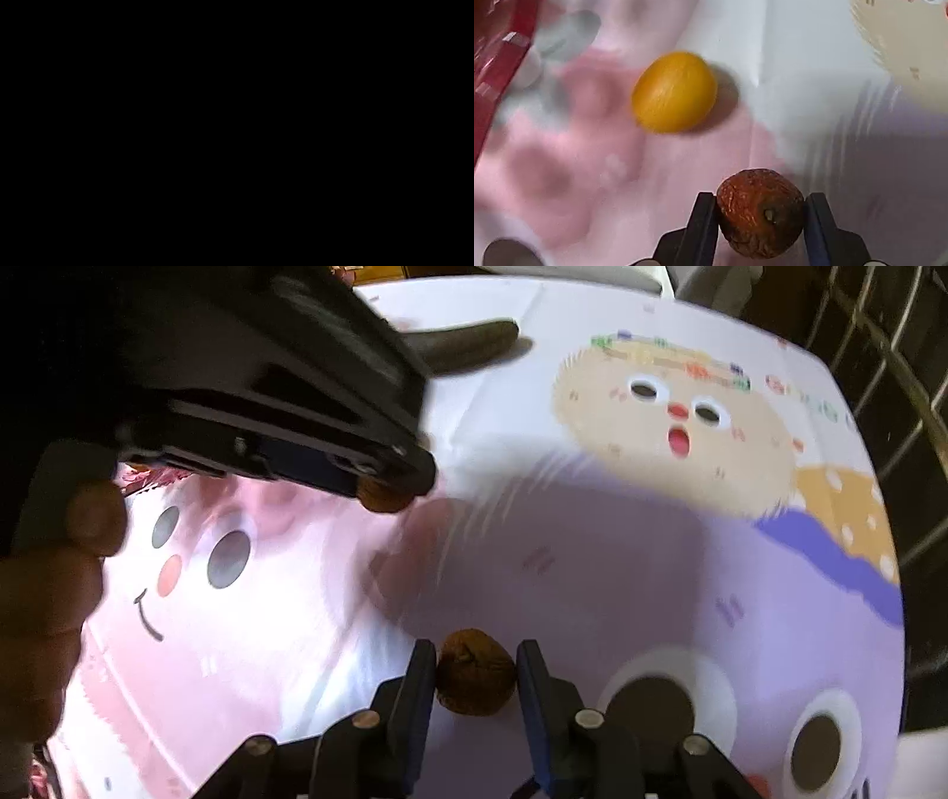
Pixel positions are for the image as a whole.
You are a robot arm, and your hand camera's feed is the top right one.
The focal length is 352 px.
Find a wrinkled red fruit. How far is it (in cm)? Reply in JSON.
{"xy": [760, 214], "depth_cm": 10.8}
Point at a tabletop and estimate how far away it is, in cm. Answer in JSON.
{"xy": [814, 15], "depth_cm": 17.8}
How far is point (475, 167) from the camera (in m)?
0.075
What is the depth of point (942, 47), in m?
0.195
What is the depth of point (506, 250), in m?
0.130
